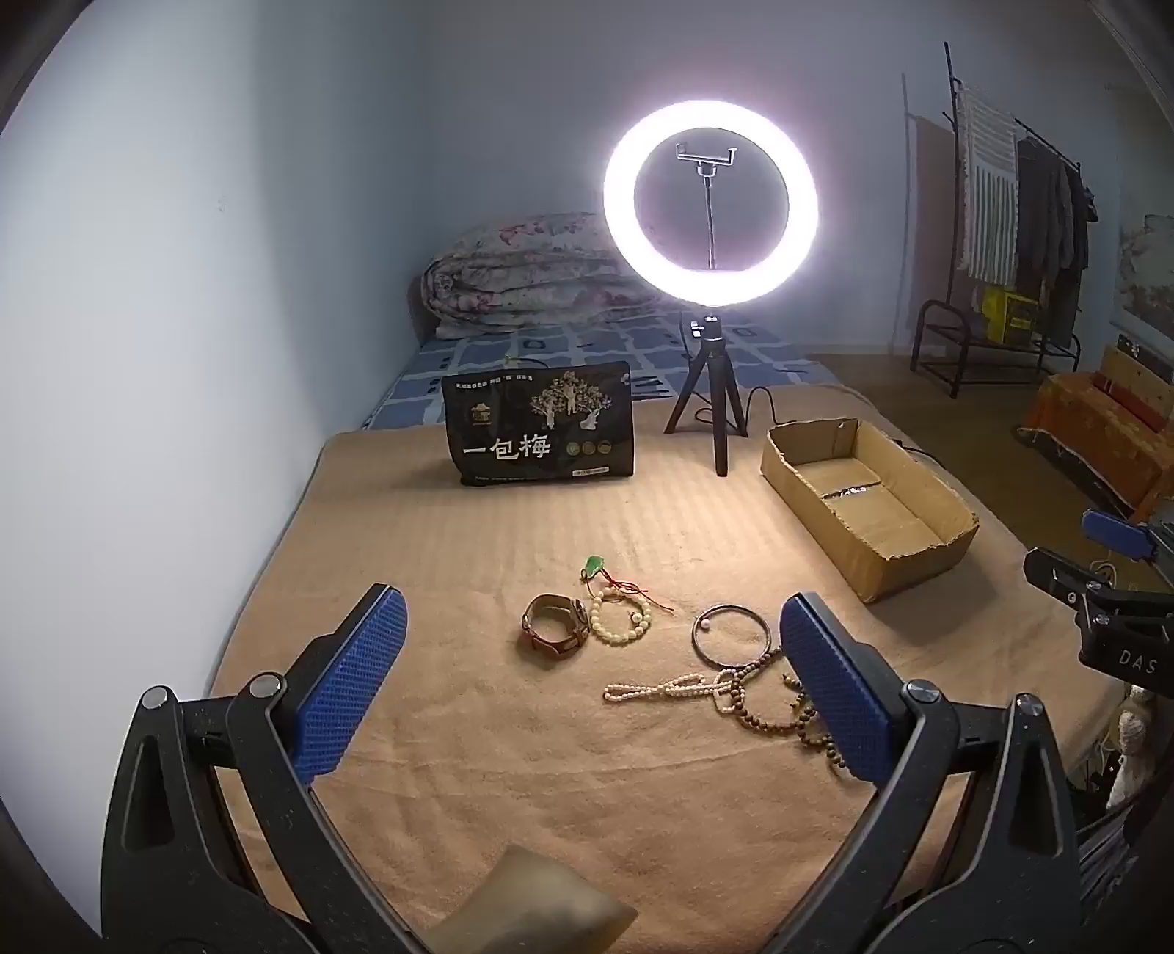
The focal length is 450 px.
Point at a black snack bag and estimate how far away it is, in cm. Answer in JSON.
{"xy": [540, 424], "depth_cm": 55.5}
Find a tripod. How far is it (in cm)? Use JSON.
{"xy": [719, 379], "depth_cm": 56.2}
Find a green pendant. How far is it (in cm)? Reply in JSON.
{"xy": [593, 563], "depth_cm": 44.7}
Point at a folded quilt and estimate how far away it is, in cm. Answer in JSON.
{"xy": [529, 276], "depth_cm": 118.7}
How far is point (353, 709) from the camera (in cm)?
7.7
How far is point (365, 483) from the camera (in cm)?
59.2
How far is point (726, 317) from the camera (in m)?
1.33
